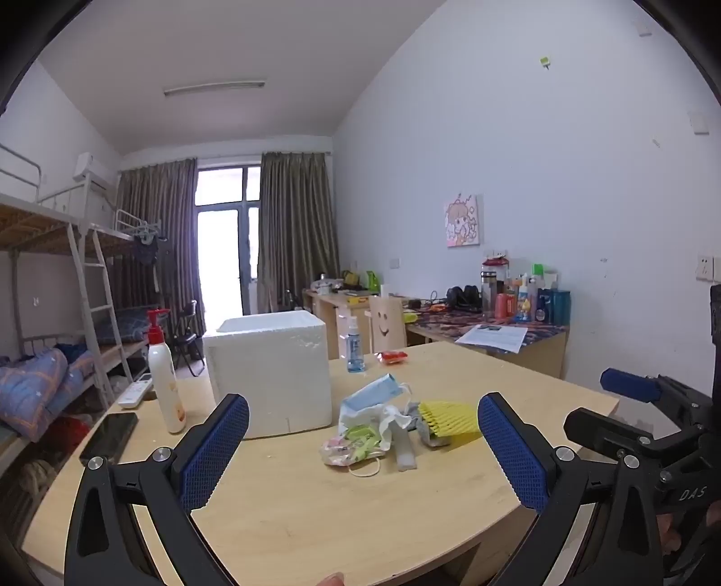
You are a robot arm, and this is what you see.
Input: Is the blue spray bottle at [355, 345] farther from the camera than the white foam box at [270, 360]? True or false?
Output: True
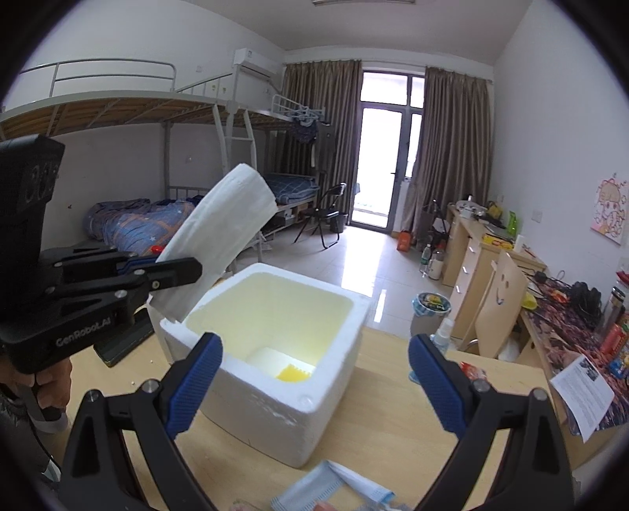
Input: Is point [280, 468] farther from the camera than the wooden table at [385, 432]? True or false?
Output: False
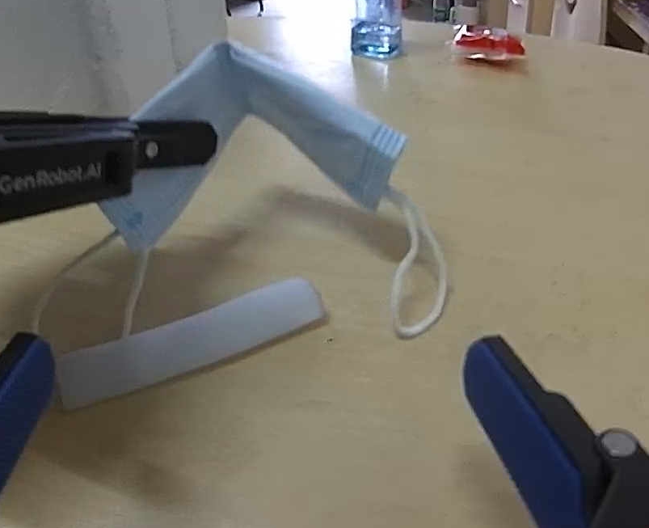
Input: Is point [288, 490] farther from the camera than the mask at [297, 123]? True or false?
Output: False
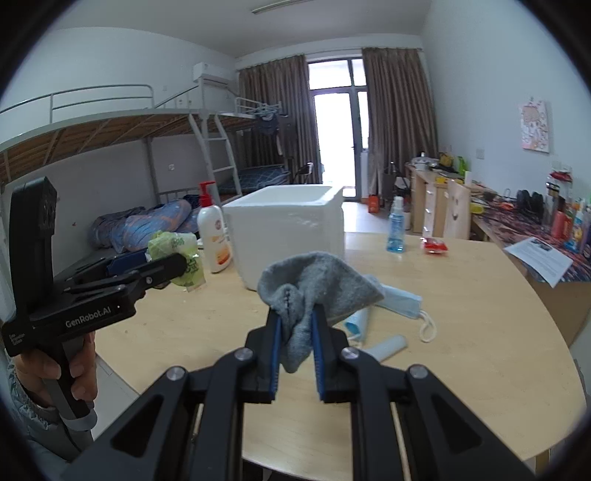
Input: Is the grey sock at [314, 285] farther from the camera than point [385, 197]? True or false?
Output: False
